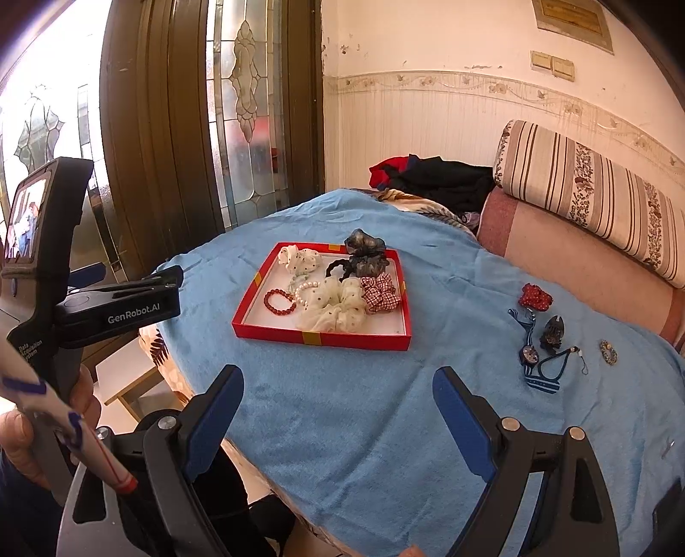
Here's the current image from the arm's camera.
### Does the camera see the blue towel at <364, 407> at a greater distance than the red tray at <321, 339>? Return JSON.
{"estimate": false}

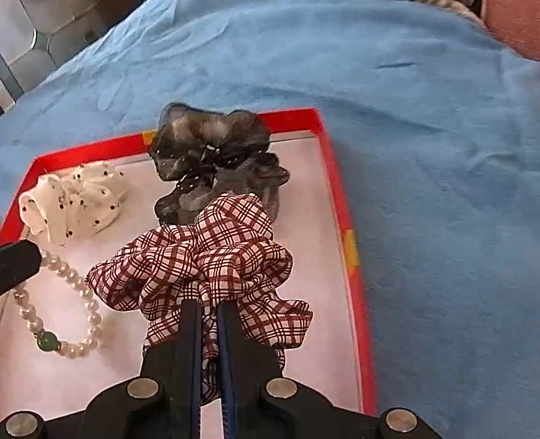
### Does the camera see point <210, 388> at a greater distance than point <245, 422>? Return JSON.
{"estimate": true}

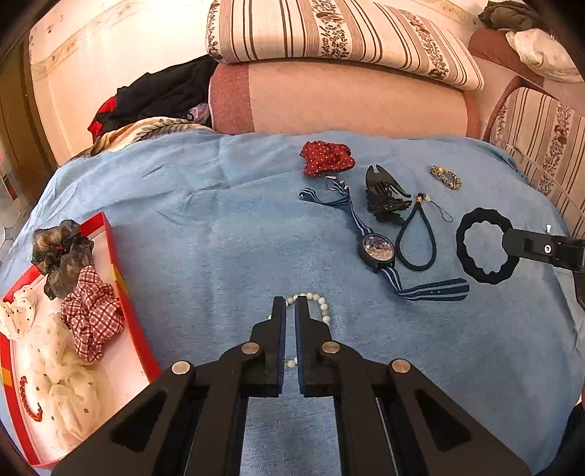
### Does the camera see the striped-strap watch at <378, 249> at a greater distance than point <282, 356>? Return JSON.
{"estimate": true}

